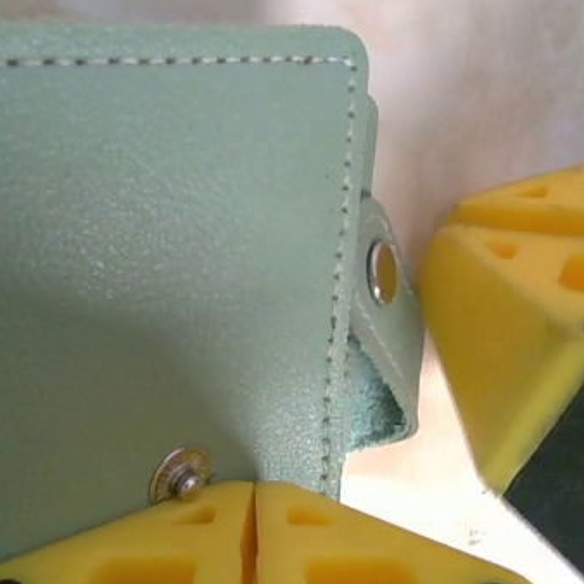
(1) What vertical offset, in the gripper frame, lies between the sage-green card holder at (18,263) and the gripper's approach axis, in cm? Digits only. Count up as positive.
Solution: 4.5
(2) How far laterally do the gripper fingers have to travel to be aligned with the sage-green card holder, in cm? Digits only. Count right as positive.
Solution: -2.1
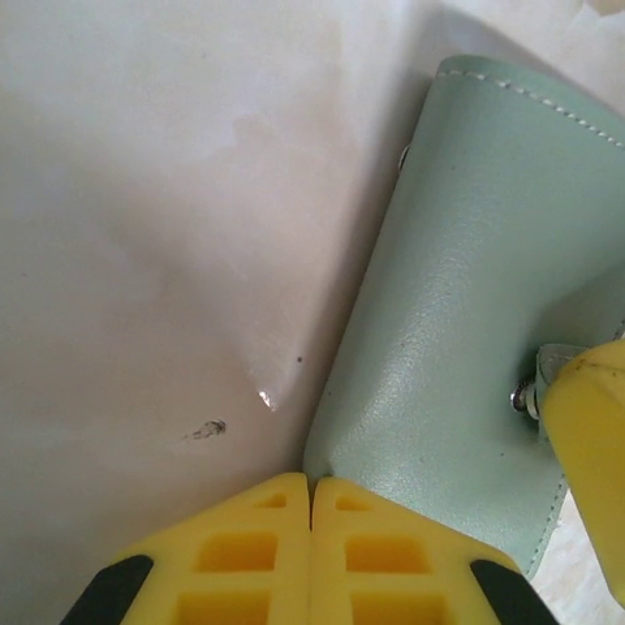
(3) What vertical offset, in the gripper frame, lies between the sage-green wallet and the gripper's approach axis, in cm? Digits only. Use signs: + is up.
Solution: 4.9
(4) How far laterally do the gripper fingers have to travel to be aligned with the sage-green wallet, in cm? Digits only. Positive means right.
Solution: 3.8
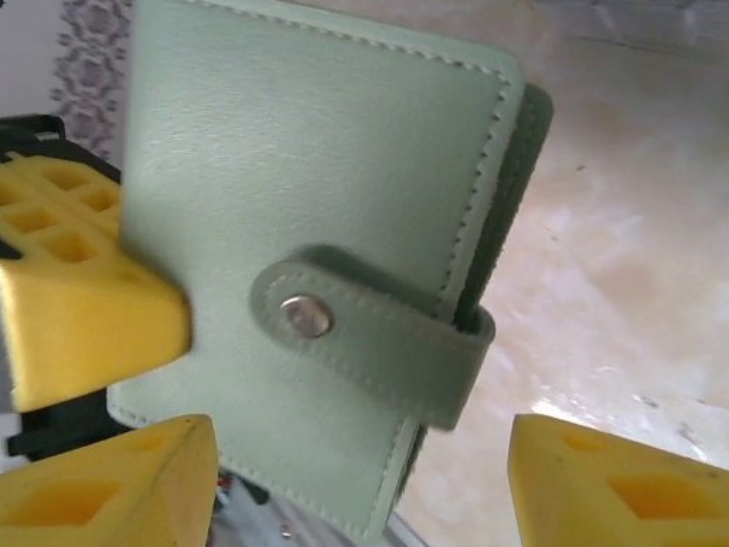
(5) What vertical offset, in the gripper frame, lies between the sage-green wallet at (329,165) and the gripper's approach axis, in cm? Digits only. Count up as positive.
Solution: 4.0
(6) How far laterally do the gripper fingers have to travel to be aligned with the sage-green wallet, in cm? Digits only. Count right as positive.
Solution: -0.6
